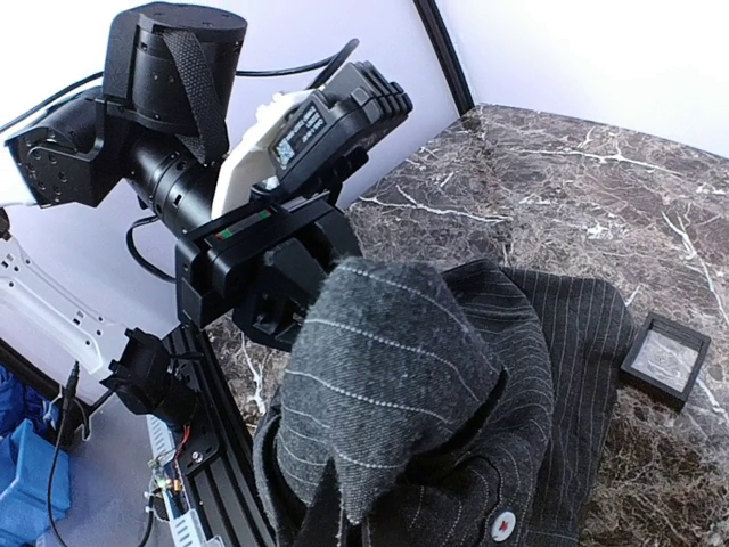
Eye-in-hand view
Prompt: Need to know if the spot at pixel (629, 514) is further from the camera than the spot at pixel (477, 83). Answer in JSON.
Response: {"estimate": false}

Prompt: Kindly provide the distance between the spot at pixel (477, 83) and the spot at pixel (230, 251). Give it in m. Answer in JSON.
Response: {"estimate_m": 0.750}

Prompt: What's the depth of the spot at pixel (230, 251) in this frame, in m? Answer in JSON.
Response: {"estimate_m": 0.154}

Prompt: Depth reading at the spot at pixel (663, 248), in m? Answer in JSON.
Response: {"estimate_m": 0.339}

Prompt: What is the true 3D distance from the spot at pixel (629, 514) to the spot at pixel (491, 34), in m? Answer in JSON.
Response: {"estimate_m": 0.741}

Prompt: How far is the spot at pixel (663, 248) to the spot at pixel (653, 494), in m? Answer in JSON.
Response: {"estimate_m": 0.263}

Prompt: Let me know the depth of the spot at pixel (491, 34). Give it in m. Answer in JSON.
Response: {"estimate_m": 0.599}

Prompt: Find which of the spot at pixel (653, 494) and the spot at pixel (636, 370) lies farther from the camera. Answer in JSON.
Response: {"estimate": "spot at pixel (636, 370)"}

